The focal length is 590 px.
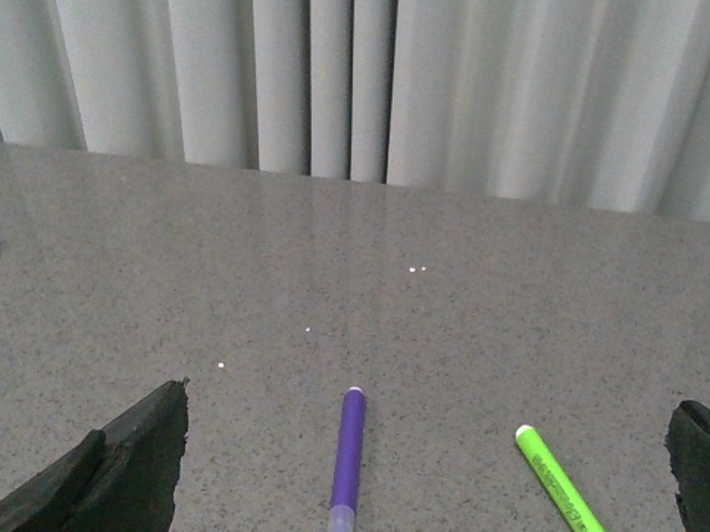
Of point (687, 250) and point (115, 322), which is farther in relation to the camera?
point (687, 250)

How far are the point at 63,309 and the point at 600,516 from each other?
442 mm

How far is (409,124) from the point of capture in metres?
0.686

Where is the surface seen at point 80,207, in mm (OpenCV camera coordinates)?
(-311, -66, 671)

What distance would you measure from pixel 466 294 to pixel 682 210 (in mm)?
353

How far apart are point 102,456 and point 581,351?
443mm

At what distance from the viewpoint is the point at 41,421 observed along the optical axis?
15.68 inches

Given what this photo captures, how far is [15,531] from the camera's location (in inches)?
2.53

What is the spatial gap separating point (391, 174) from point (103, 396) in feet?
1.416

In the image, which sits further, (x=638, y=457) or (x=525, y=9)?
(x=525, y=9)

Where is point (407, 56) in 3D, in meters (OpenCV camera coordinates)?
(0.058, -0.229, 0.646)

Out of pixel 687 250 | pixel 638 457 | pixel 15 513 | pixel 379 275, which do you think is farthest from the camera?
pixel 687 250

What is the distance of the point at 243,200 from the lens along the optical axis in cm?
69.1

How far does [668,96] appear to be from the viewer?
604 millimetres

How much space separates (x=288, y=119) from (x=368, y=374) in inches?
15.66

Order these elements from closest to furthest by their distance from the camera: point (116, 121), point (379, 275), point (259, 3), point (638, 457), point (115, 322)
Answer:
1. point (638, 457)
2. point (115, 322)
3. point (379, 275)
4. point (259, 3)
5. point (116, 121)

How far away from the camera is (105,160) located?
0.790 meters

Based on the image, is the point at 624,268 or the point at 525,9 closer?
the point at 624,268

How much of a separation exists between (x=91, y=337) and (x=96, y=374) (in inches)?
1.88

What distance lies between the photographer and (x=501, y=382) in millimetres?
432

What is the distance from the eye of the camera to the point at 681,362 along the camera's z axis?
0.453 metres

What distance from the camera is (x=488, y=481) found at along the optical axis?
1.172 ft

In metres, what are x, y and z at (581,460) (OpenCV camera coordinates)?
(0.146, 0.126, 0.371)
